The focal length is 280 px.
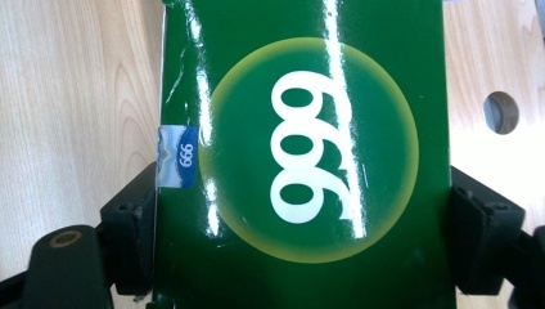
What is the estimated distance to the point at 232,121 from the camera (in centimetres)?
6.1

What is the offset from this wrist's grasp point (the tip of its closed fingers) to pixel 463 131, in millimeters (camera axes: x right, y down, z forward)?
(201, -34, 190)

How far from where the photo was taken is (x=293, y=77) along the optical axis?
0.062 meters

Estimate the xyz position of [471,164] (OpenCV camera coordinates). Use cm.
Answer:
(21.8, 1.0, 30.2)

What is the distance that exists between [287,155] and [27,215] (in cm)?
25.3

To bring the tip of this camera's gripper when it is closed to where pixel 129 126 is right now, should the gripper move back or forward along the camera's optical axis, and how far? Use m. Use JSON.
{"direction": "forward", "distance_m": 0.123}

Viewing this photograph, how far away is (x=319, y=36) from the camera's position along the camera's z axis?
6.3 cm

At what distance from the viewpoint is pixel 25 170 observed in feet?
0.717

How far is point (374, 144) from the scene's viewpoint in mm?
63

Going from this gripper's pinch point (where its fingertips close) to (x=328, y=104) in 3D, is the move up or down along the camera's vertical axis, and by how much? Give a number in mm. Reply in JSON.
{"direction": "up", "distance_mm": 19}

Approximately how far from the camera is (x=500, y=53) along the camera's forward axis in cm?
32.0

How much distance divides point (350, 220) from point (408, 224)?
14 mm

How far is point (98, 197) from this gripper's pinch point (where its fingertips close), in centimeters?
19.1

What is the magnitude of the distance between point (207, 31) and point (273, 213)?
4.3 centimetres

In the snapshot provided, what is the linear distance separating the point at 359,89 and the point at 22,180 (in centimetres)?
26.8

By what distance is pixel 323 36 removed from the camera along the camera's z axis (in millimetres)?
63

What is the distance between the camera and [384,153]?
6.3 cm

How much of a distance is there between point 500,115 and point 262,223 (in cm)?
37.7

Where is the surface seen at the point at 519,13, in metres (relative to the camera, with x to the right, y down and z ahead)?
(0.294, -0.167, 0.329)

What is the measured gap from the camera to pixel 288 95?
0.204 feet

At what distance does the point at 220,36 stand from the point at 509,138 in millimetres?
379

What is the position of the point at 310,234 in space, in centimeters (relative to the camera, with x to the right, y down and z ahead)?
(0.9, 1.7, 6.1)
